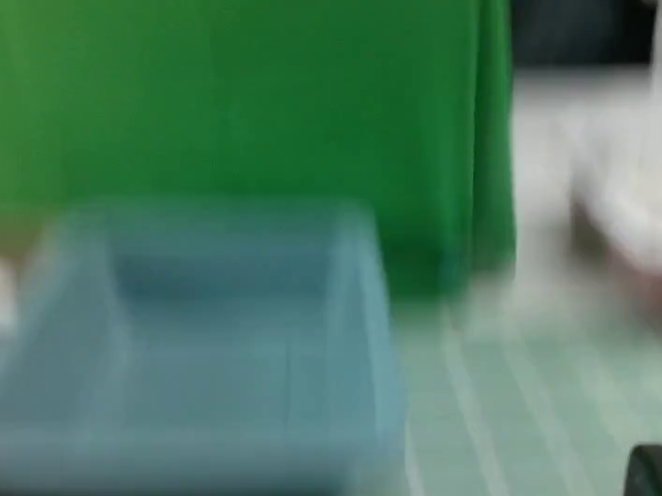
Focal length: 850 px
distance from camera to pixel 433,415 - 387 millimetres
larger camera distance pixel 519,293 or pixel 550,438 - pixel 519,293
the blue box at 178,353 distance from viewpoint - 421 millimetres
